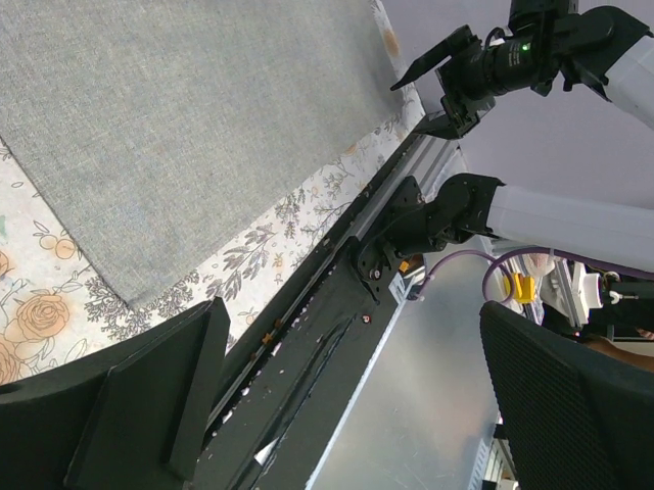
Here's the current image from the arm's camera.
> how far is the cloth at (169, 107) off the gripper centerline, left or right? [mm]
left: 145 millimetres
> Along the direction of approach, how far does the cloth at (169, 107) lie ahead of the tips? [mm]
224 millimetres
